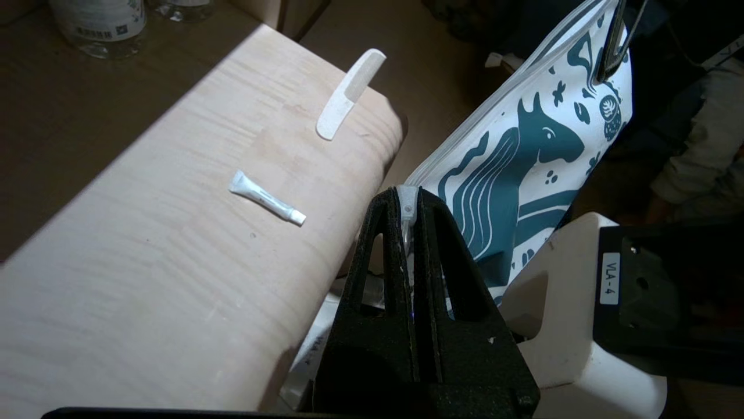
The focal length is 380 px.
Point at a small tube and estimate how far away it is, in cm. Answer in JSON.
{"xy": [266, 198], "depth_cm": 32.8}
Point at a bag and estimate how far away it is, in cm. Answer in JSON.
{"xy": [522, 157], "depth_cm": 18.0}
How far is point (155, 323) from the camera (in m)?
0.27
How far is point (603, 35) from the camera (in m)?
0.19
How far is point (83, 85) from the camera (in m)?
0.33
